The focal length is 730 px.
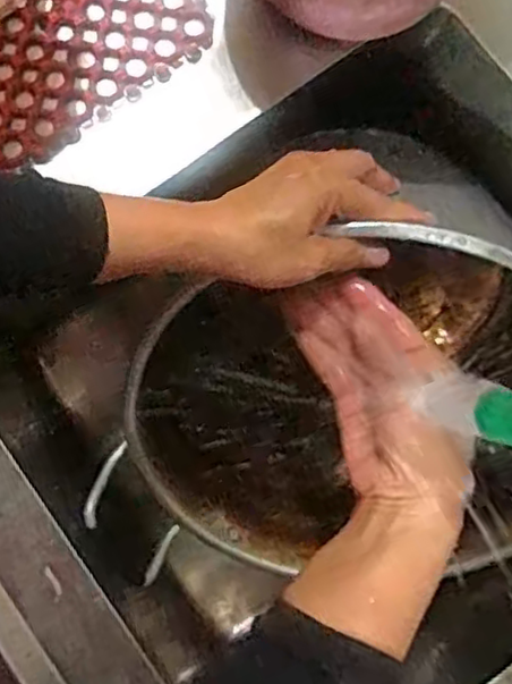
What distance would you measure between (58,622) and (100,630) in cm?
2.5

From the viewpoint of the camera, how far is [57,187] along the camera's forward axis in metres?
0.360

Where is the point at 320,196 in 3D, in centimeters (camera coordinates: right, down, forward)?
(3.3, -7.9, 39.2)

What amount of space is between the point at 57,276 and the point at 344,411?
0.603 ft

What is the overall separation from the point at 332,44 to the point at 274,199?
151 mm

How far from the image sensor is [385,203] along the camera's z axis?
1.364 feet

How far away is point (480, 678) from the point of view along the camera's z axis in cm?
48.1

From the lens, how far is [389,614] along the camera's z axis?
378 mm

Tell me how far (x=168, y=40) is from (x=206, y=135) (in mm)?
70

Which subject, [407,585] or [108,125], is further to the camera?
[108,125]

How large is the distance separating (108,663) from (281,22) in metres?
0.409

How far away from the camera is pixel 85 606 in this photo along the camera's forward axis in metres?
0.439

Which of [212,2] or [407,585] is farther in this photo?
[212,2]

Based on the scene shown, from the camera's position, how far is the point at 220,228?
383 mm

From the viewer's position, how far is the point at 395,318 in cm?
44.9

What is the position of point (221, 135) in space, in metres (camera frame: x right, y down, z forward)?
(-0.023, -0.134, 0.461)

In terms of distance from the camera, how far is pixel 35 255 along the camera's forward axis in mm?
367

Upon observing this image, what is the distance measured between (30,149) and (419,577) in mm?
325

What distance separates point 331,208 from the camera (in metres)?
0.402

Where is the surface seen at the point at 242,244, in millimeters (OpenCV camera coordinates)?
(-8, -53, 384)
